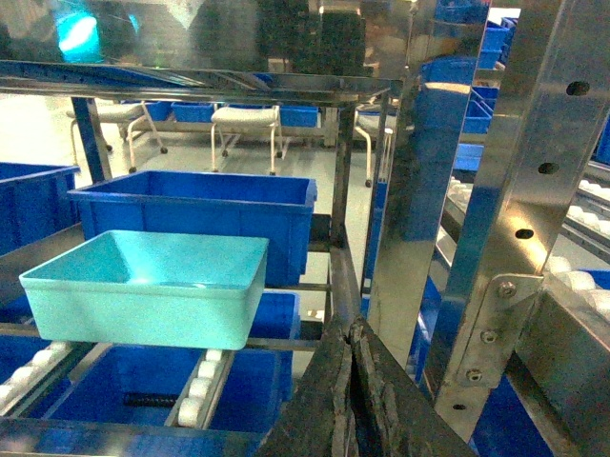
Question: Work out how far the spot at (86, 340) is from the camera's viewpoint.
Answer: Approximately 55.2 cm

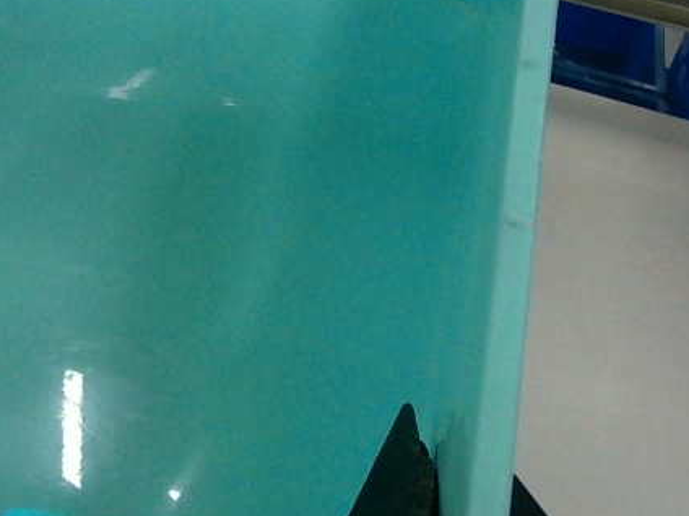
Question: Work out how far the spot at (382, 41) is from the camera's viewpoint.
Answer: Approximately 18.6 cm

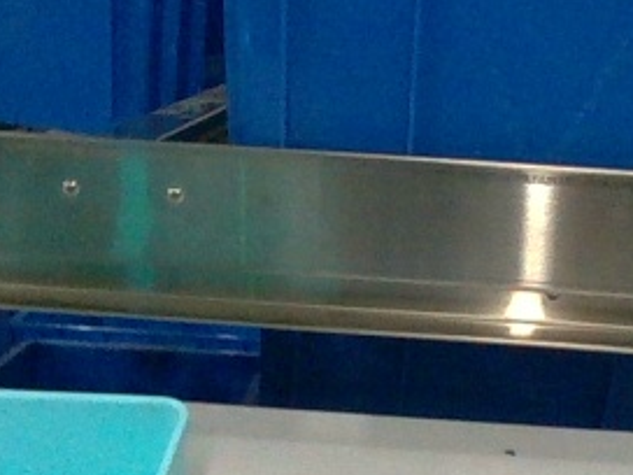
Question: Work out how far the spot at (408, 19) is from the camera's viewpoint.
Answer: Approximately 47.6 cm

